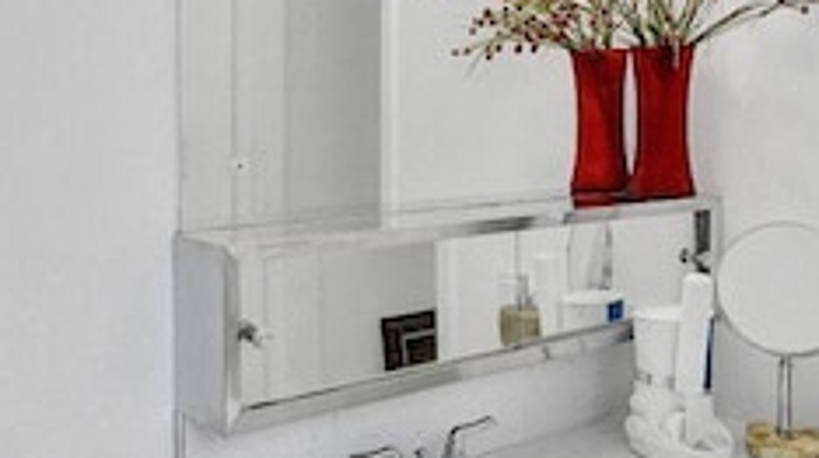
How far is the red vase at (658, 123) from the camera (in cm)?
157.7
